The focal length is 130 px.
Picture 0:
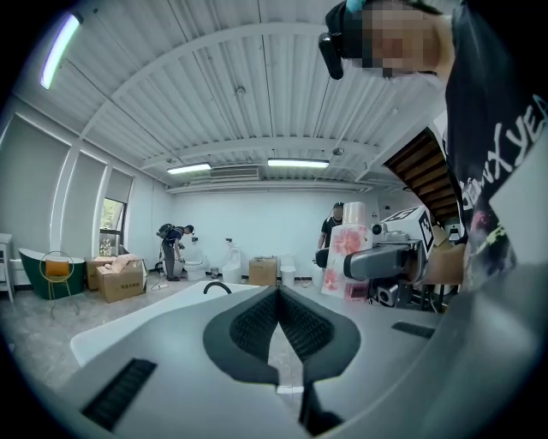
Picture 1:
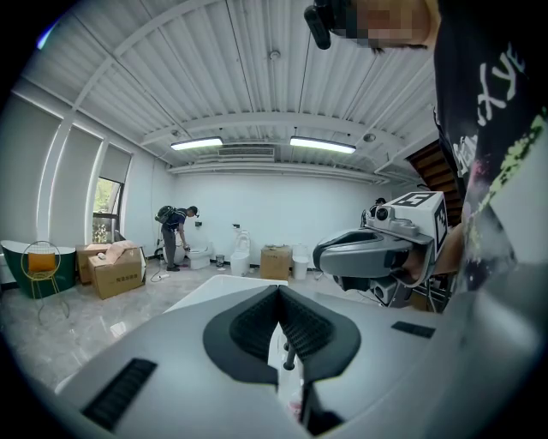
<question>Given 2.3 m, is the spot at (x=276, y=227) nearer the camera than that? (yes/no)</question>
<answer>No</answer>
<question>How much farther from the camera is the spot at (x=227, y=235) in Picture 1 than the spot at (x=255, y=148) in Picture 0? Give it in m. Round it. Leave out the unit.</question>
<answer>1.3</answer>
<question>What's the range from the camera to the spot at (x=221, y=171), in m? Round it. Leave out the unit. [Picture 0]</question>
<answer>3.2</answer>
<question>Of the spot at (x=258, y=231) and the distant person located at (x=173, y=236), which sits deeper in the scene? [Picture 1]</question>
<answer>spot at (x=258, y=231)</answer>
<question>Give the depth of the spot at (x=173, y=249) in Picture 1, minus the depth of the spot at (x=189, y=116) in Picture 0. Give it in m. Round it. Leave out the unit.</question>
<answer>1.0</answer>
